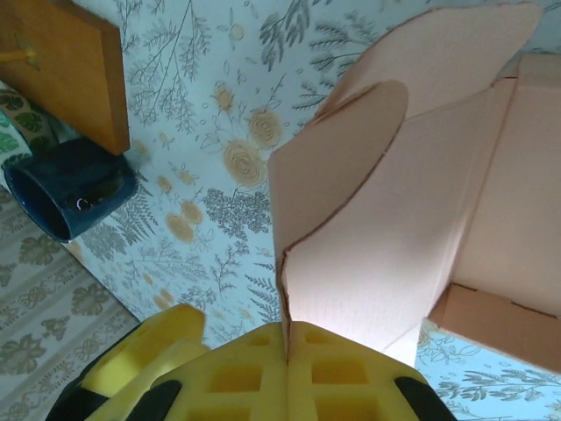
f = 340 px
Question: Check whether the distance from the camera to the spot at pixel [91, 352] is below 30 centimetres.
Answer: No

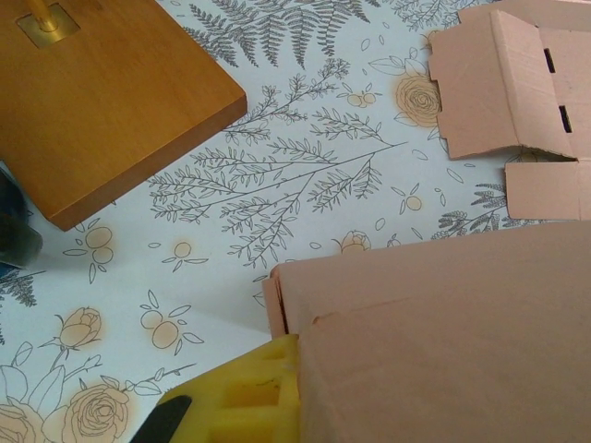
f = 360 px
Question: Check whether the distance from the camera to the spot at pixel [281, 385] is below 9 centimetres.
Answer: Yes

